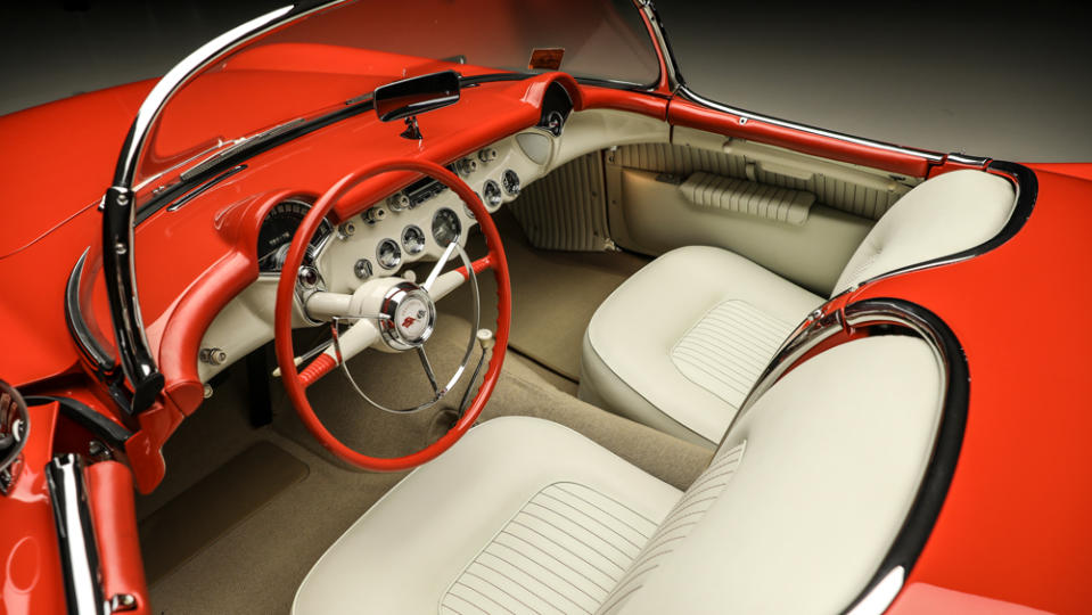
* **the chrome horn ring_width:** 0.27 m.
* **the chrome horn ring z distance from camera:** 1.24 m.
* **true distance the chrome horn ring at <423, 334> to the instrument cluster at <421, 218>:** 0.36 m.
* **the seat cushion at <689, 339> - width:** 0.48 m.
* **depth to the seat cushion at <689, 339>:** 1.64 m.
